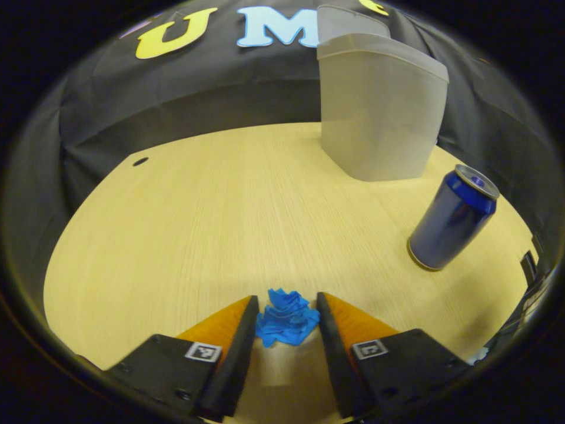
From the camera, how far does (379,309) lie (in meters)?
0.140

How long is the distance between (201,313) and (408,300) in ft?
0.684

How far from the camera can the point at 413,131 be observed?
231mm

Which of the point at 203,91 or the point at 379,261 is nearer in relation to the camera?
the point at 379,261

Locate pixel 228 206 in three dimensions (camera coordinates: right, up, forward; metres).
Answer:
(-0.080, 0.010, 0.269)

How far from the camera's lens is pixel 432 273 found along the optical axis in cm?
16.0

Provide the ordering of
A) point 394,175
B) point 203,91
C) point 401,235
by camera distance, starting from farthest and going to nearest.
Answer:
point 203,91 → point 394,175 → point 401,235

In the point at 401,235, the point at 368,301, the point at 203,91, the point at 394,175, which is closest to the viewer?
the point at 368,301

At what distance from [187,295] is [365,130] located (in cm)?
34.1

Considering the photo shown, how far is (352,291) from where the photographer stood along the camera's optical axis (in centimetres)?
15.9

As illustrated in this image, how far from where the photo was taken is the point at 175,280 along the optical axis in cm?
17.2

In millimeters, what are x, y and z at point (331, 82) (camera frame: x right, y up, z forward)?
(88, 267, 257)

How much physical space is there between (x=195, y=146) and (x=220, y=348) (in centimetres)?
58.7

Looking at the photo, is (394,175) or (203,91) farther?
(203,91)

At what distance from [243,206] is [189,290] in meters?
0.150

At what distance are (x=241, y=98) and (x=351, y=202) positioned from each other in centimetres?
59.1

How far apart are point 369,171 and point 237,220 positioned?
233mm

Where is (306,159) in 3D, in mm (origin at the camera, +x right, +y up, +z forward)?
(50, 127, 382)

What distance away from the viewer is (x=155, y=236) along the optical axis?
22.5 cm

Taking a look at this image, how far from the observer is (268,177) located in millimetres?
328

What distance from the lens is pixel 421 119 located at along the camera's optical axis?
21.2 centimetres

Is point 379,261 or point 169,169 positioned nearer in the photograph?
point 379,261

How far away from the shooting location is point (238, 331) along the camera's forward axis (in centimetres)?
8.7
